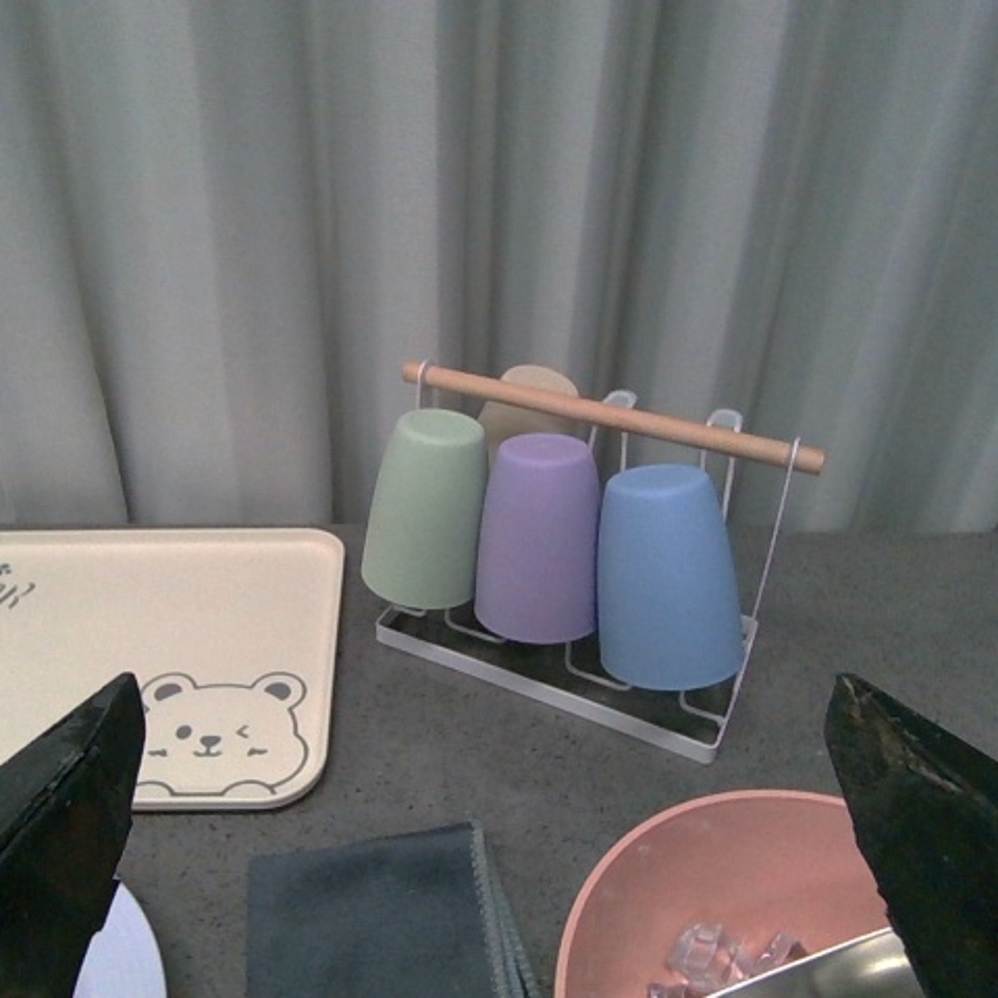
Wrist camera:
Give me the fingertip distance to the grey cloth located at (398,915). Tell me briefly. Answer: 12.7 in, roughly.
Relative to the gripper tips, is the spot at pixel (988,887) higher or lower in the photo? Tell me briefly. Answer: In the photo, the spot at pixel (988,887) appears lower than the gripper tips.
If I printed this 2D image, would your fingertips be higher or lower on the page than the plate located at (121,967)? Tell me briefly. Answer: In the 2D image, the fingertips appear higher than the plate located at (121,967).
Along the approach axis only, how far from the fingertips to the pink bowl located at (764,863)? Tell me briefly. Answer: The pink bowl: 5.7 in.
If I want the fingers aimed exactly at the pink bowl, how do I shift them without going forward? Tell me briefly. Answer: Just 5.6 in to the right and 8.9 in down.
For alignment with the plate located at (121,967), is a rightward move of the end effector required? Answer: no
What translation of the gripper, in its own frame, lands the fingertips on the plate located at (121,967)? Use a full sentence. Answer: The gripper should go 4.9 in to the left, 10.5 in down and 4.9 in forward.
